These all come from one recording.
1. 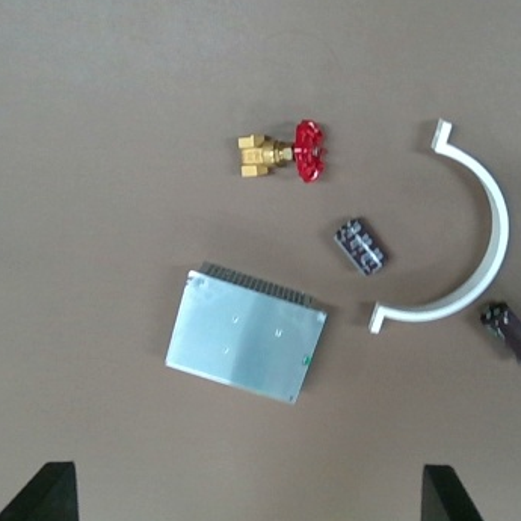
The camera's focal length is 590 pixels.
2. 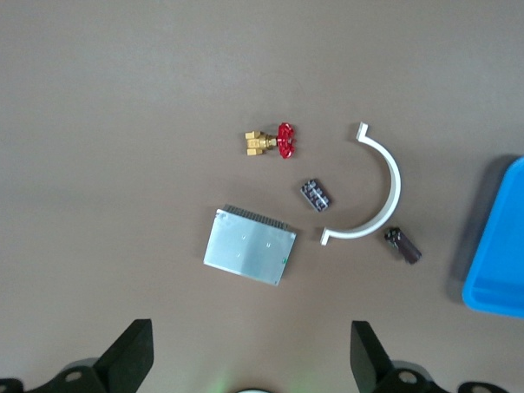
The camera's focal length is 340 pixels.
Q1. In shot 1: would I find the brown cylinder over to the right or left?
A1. right

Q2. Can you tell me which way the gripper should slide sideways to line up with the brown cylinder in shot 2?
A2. right

